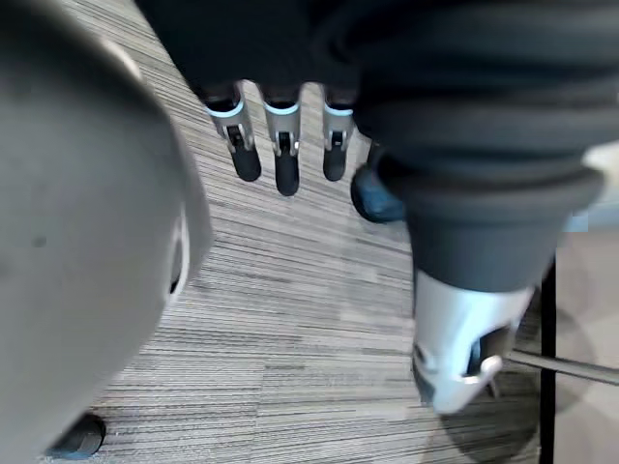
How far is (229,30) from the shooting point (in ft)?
0.213

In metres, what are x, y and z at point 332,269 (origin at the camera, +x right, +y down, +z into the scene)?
(0.034, 0.066, 0.693)

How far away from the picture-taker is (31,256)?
7.3 centimetres

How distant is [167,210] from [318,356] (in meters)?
0.609

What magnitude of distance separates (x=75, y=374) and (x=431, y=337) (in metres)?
0.113

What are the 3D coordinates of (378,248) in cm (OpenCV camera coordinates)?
(16.0, 2.0, 77.0)

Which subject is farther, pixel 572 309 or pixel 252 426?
pixel 572 309

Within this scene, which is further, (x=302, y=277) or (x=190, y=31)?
(x=302, y=277)

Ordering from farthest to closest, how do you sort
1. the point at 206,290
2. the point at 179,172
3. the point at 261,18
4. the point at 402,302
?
the point at 402,302 > the point at 206,290 > the point at 179,172 > the point at 261,18

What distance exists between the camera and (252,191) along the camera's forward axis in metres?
0.615

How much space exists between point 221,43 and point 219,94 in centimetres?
3.8

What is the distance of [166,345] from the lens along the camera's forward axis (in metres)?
0.512

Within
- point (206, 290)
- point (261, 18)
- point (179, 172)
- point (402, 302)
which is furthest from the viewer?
point (402, 302)

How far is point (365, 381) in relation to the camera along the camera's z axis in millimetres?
712

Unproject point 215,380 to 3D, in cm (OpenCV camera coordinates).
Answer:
(-19.1, 25.9, 54.5)

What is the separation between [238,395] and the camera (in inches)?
22.18

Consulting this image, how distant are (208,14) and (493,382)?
118.2 centimetres

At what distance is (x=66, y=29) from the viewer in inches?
3.12

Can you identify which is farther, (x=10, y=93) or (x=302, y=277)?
(x=302, y=277)

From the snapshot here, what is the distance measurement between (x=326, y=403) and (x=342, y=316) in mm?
192

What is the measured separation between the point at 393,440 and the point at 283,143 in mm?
832

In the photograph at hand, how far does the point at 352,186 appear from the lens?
2.406 feet

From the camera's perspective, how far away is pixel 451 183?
54mm
